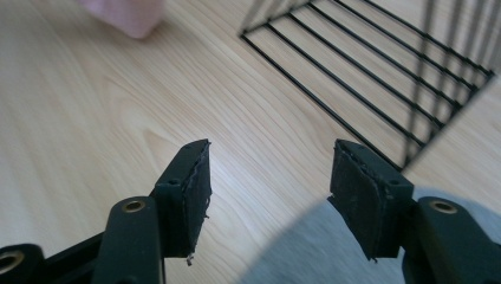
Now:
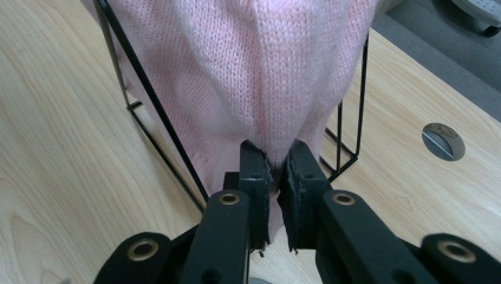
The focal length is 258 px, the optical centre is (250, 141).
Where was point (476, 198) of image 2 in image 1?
out of view
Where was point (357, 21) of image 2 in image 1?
out of view
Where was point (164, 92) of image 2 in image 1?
out of view
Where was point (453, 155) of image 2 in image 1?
out of view
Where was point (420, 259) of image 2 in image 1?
on the gripper
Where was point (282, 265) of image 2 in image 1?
[449, 177]
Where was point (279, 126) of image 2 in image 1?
out of view
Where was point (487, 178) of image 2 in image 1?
out of view
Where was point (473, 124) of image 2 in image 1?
out of view
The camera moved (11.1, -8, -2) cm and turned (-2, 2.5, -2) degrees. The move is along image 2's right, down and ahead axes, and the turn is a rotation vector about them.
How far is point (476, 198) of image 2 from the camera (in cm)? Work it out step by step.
Same point in image 1: out of view, so can't triangulate
Depth by eye ≈ 26.4 cm
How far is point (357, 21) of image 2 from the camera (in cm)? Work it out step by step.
Same point in image 1: out of view, so can't triangulate
Depth by eye ≈ 8.7 cm
